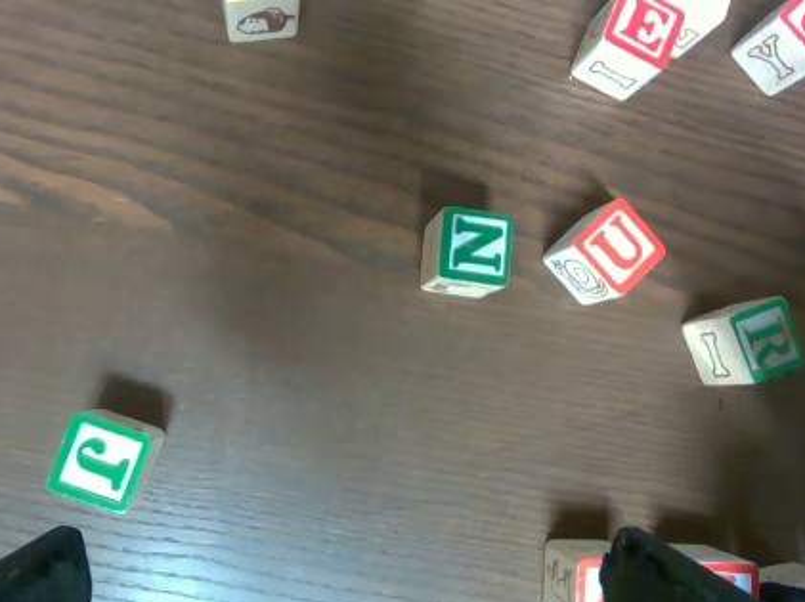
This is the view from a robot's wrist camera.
Scanning the picture left to right like English text, which would you reach first, the cube near (742, 341) or the block near (109, 448)?
the block
If you tore the picture into two strips with a vertical tear separating the block near (109, 448) from the cube near (742, 341), which strip would the block near (109, 448) be on, the right or left strip?
left
